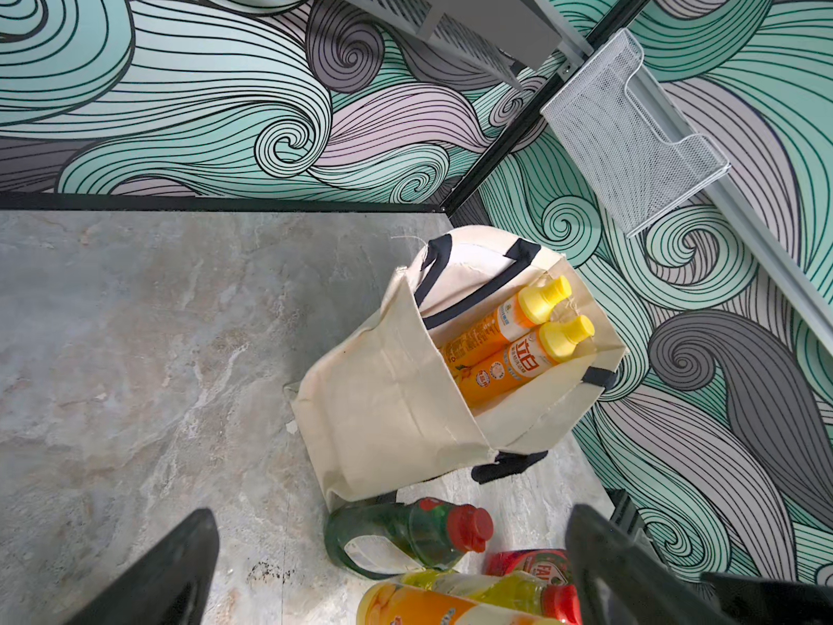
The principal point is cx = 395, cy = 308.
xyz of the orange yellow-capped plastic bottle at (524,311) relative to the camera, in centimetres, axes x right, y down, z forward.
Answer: (18.4, -1.0, 48.3)
